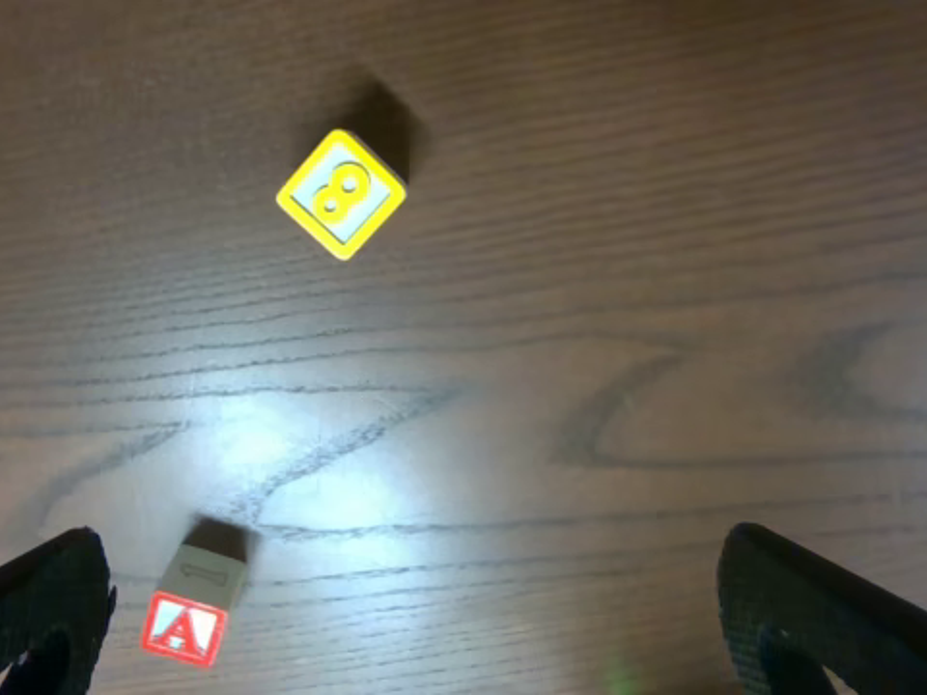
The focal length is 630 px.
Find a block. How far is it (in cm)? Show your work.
Pixel: (342, 194)
Opposite edges: (307, 232), (376, 156)
Span in the image = √((376 − 307)² + (232 − 156)²) = 103 px
True span ≈ 3.1 cm
Depth = focal length × true span ÷ span in the image = 630 × 3.1 ÷ 103 = 19.0 cm
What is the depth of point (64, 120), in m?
0.21
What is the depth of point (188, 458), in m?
0.25
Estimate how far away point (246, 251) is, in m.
0.23
